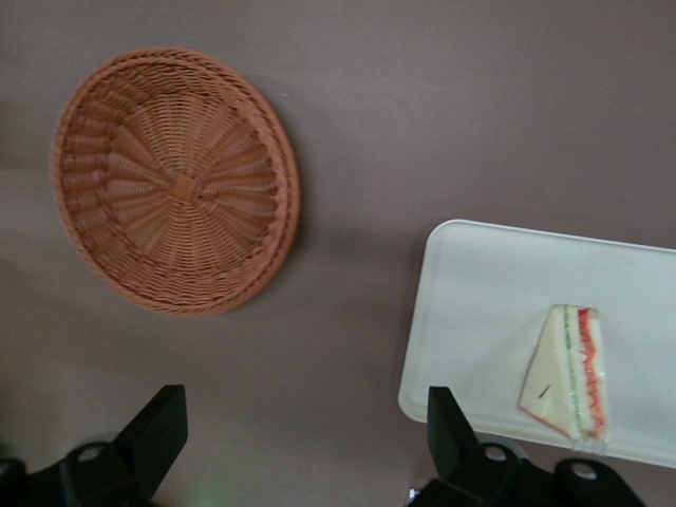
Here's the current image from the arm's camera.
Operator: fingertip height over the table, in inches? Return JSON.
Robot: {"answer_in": 13.3}
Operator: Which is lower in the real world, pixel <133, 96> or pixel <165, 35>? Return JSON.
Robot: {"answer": "pixel <165, 35>"}
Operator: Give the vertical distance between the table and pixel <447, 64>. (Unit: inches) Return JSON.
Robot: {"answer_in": 0.0}
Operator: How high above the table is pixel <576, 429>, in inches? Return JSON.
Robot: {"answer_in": 4.6}
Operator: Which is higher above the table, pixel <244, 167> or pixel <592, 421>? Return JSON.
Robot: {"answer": "pixel <592, 421>"}
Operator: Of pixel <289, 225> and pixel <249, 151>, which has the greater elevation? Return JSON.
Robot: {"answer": "pixel <289, 225>"}
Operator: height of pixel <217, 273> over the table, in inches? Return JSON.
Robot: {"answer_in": 0.6}
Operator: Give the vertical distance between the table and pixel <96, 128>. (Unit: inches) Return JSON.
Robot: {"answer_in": 1.2}
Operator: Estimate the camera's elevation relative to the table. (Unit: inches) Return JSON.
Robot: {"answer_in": 19.0}
